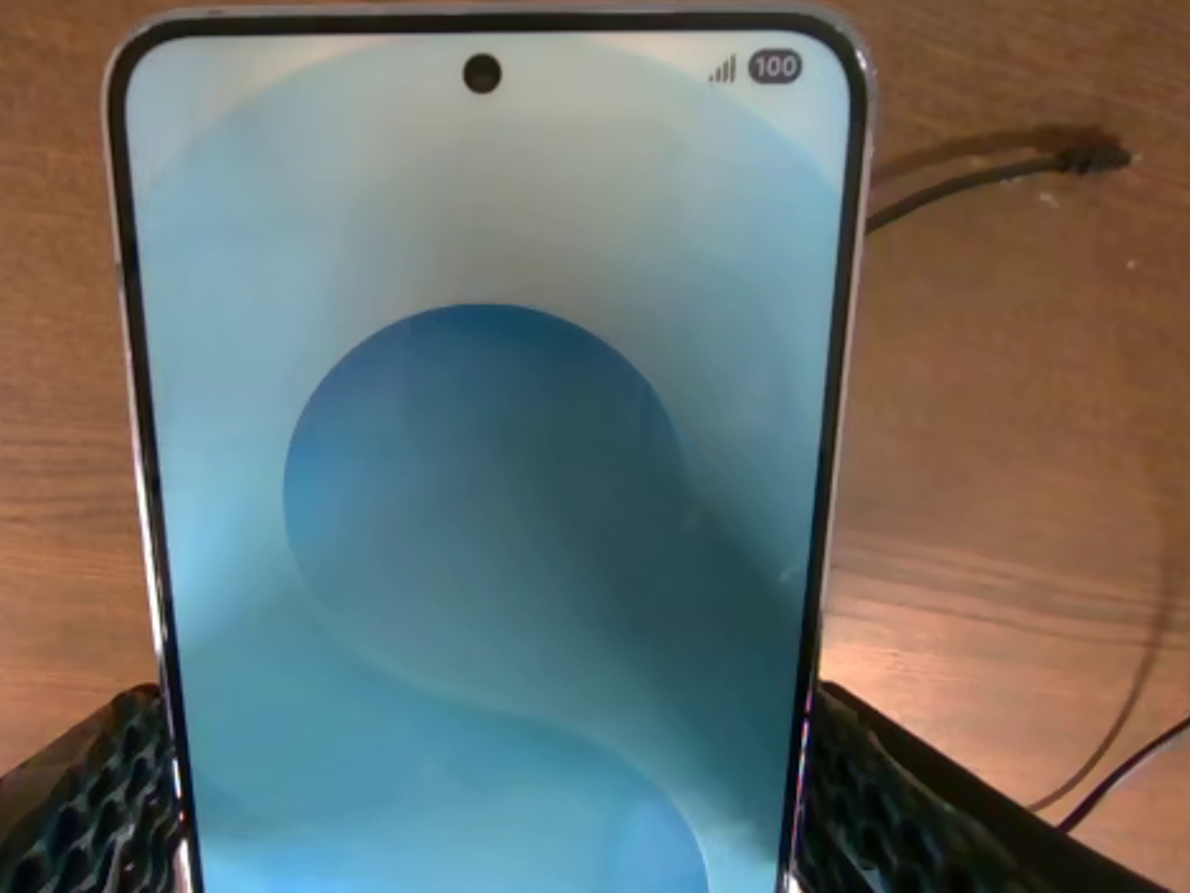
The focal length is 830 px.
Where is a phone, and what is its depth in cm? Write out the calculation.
Pixel: (488, 219)
Edge pixels: (138, 449), (833, 449)
Span in the image = 833 − 138 = 695 px
Actual span ≈ 6.9 cm
Distance from the camera = focal length × actual span ÷ span in the image = 830 × 6.9 ÷ 695 = 8.2 cm
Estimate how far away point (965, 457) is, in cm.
31.5
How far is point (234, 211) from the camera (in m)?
0.075
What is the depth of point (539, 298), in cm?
7.8
